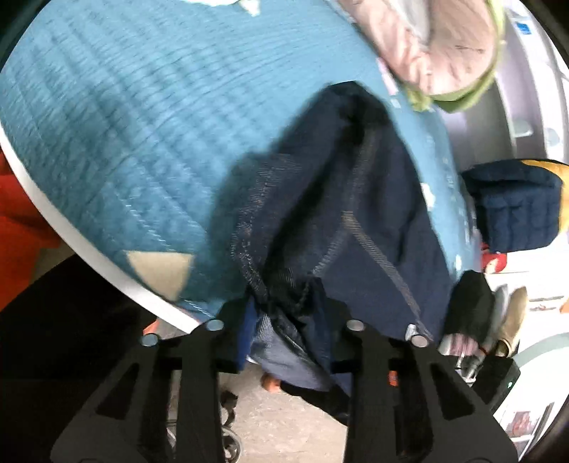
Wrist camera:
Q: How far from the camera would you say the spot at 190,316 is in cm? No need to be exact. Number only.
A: 11
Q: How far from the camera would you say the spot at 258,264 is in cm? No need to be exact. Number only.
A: 11
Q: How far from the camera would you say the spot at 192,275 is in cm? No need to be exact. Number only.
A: 11
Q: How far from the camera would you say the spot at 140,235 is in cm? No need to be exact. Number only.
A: 9
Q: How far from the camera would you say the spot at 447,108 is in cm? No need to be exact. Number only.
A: 49
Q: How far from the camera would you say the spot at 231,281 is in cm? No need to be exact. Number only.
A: 12
